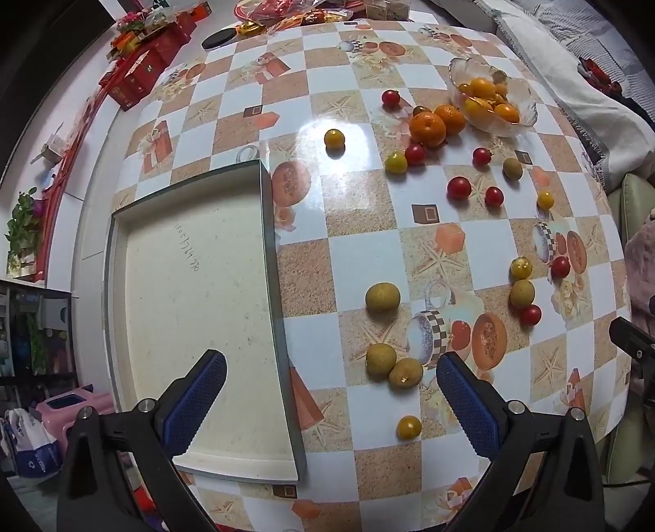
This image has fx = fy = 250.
whats closer to the camera the surface at (279, 145) or the surface at (417, 390)
Of the two, the surface at (279, 145) and the surface at (417, 390), the one nearest the camera is the surface at (417, 390).
What's the depth to the surface at (226, 291)? Roughly is fine.
The depth of the surface at (226, 291) is 9 inches.
camera to the surface at (482, 276) distance pls
Roughly is fine.
The range from the camera to the surface at (482, 276) is 8 inches.
Less than 6 inches between the lens and the shallow cream tray at (185, 287)?
No
What is the depth value of the surface at (259, 331)? Roughly is fine.
The surface at (259, 331) sits 8 inches from the camera.
Range to the surface at (257, 89)? Roughly is fine.
The depth at the surface at (257, 89) is 11 inches.
please estimate depth for the surface at (184, 235)
Roughly is fine.
The camera sees the surface at (184, 235) at a depth of 9 inches.
